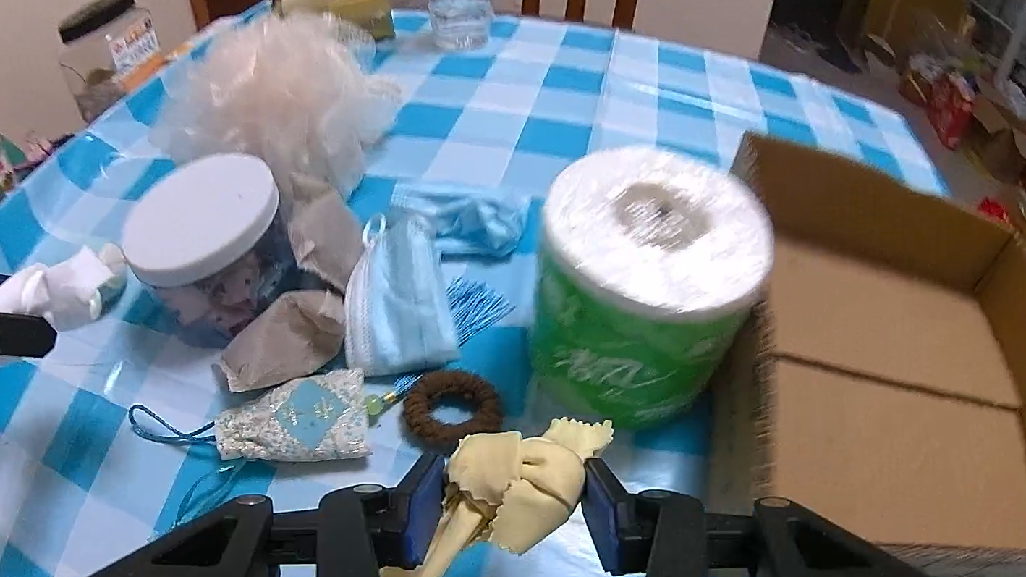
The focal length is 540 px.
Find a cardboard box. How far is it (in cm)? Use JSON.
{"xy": [896, 390], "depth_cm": 26.2}
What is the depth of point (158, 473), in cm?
23.2
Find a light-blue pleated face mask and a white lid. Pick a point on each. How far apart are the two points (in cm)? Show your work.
Light-blue pleated face mask: at (397, 312), depth ≈ 27.0 cm
White lid: at (208, 211), depth ≈ 24.9 cm
Offset in the image plane ≈ 11.8 cm
Depth offset = 27.0 − 24.9 = 2.1 cm
Total distance = √(offset in the image plane² + depth offset²) = √(11.8² + 2.1²) = 12.0 cm
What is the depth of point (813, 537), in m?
0.083
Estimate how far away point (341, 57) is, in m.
0.293
